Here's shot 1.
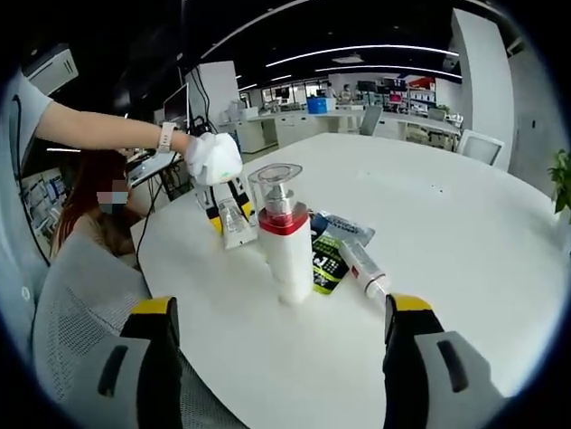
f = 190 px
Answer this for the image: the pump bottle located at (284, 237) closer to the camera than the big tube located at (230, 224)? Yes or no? Yes
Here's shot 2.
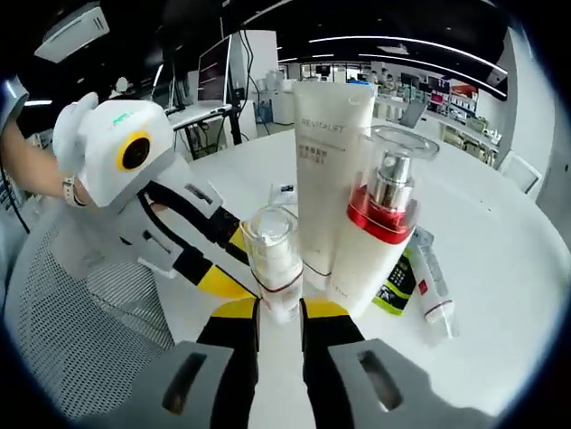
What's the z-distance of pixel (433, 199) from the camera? The camera is 301 mm from pixel (433, 199).
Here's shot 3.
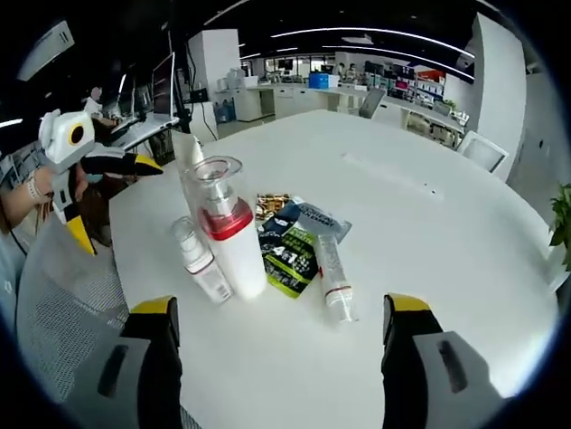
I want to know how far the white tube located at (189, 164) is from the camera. It's roughly 134 mm from the lens.
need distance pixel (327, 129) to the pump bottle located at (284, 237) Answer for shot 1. I'd say 2886 mm.
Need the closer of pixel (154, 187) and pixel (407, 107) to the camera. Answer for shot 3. That's pixel (154, 187).
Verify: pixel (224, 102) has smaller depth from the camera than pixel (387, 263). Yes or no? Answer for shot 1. No
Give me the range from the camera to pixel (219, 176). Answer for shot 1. About 246 mm.
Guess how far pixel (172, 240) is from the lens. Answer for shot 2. The camera is 120 mm from pixel (172, 240).
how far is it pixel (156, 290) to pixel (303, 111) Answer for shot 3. About 2860 mm.
